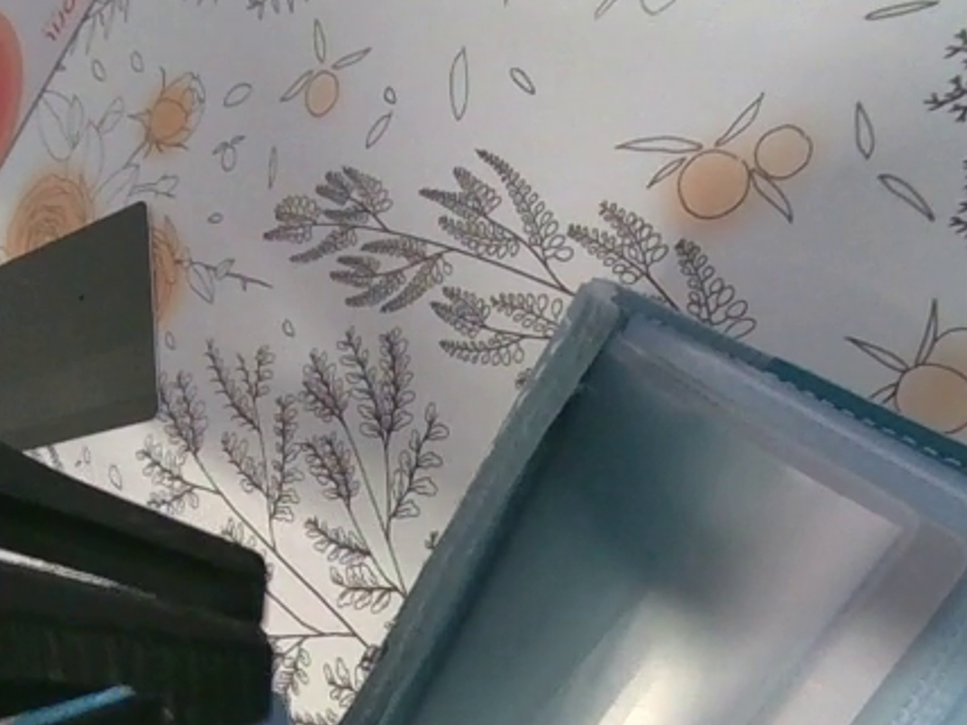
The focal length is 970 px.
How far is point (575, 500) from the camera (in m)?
0.162
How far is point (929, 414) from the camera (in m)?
0.133
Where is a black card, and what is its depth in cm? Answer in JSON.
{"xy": [55, 310], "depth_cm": 25.4}
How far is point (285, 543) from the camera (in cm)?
20.4
